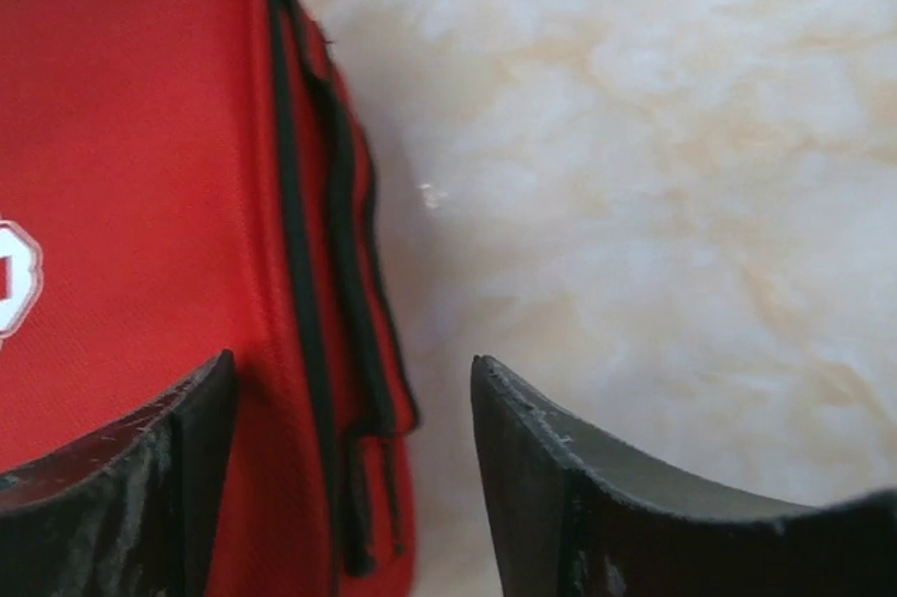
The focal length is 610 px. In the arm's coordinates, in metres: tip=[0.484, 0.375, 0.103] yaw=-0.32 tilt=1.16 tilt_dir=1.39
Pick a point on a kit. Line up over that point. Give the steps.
Kit: at (96, 155)
Going straight down, the gripper lands at: (364, 374)
Gap right in the picture ≈ -0.076 m
Gap up in the picture ≈ 0.063 m
Picture right, in the arm's axes = (cos(yaw), sin(yaw)) = (cos(-0.32), sin(-0.32)) = (0.949, -0.315)
Picture up, in the arm's axes = (-sin(yaw), cos(yaw)) = (0.315, 0.949)
Move = gap right * picture right + gap up * picture up = -0.076 * (0.949, -0.315) + 0.063 * (0.315, 0.949) = (-0.052, 0.084) m
Target = tip + move = (0.484, 0.375) + (-0.052, 0.084) = (0.432, 0.459) m
Distance to move = sqrt((-0.052)^2 + 0.084^2) = 0.099 m
Lined up before the move (within 0.02 m)? 0.099 >= 0.02, so no
